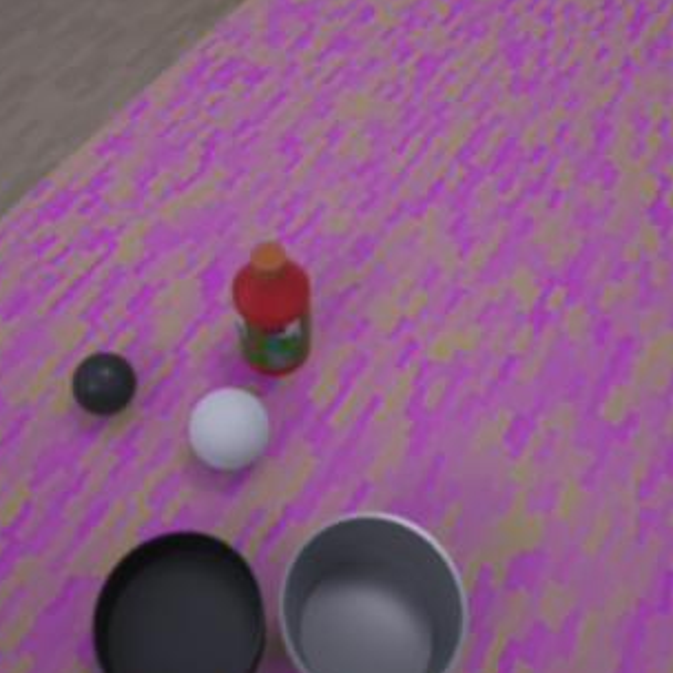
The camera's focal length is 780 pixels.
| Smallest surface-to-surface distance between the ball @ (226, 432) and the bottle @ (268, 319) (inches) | 1.6 in |
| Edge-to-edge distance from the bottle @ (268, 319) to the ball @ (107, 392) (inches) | 3.8 in |
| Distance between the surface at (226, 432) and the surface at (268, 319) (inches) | 3.8 in |
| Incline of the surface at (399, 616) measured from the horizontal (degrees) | 0° |
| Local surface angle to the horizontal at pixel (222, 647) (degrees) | 0° |
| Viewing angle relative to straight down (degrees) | 32° |
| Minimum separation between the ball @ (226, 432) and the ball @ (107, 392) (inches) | 2.4 in |
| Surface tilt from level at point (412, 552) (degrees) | 85° |
